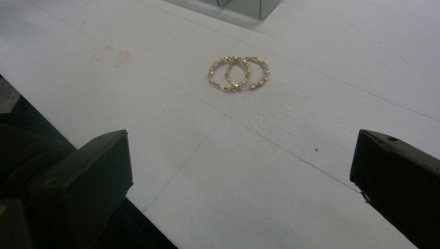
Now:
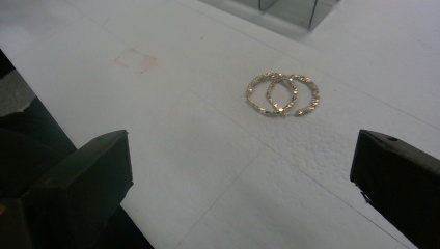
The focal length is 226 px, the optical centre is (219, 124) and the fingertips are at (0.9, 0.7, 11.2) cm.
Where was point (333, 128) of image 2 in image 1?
[280, 96]
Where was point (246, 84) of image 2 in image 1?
[208, 68]
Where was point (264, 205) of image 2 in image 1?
[224, 161]
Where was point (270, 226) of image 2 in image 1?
[229, 177]
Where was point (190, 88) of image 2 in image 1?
[160, 75]
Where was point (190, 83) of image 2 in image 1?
[160, 71]
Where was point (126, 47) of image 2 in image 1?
[101, 45]
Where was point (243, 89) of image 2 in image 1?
[205, 72]
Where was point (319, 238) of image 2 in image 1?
[268, 181]
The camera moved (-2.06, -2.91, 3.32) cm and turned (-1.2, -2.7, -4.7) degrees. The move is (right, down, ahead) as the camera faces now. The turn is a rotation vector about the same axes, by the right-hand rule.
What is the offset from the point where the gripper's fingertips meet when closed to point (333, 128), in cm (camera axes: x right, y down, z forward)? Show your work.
In image 1: (280, 96)
Lens distortion: small
Corrected for the turn = (280, 96) rotated by (1.2, 2.7, 4.7) degrees = (294, 96)
Parallax in x = 294 − 333 = -39 px
Pixels from centre = 294 − 219 = 75 px
Depth = (focal length × move right − pixels from centre × move ahead) / parallax = (226 × (-2.06) − 75 × 3.32) / (-39) = (-465.56 − 249) / (-39) = -714.56 / (-39) = 18.3 cm
Right of the camera = (x − centre x) × depth / focal length = (333 − 219) × 18.3 / 226 = 9.2 cm
Down from the camera = (y − centre y) × depth / focal length = (128 − 124) × 18.3 / 226 = 0.3 cm
Offset = (right, down, depth) − fingertips = (9.2, 0.3, 18.3) − (0.9, 0.7, 11.2) = (8.3, -0.4, 7.1) cm
Between the fingers? no
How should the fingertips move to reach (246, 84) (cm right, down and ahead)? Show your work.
In image 1: (208, 68)
Lens distortion: small
Corrected for the turn = (208, 68) rotated by (1.2, 2.7, 4.7) degrees = (223, 63)
Parallax in x = 223 − 246 = -23 px
Pixels from centre = 223 − 219 = 4 px
Depth = (focal length × move right − pixels from centre × move ahead) / parallax = (226 × (-2.06) − 4 × 3.32) / (-23) = (-465.56 − 13.28) / (-23) = -478.84 / (-23) = 20.8 cm
Right of the camera = (x − centre x) × depth / focal length = (246 − 219) × 20.8 / 226 = 2.5 cm
Down from the camera = (y − centre y) × depth / focal length = (84 − 124) × 20.8 / 226 = -3.7 cm
Offset = (right, down, depth) − fingertips = (2.5, -3.7, 20.8) − (0.9, 0.7, 11.2) = (1.6, -4.4, 9.6) cm
Between the fingers? no
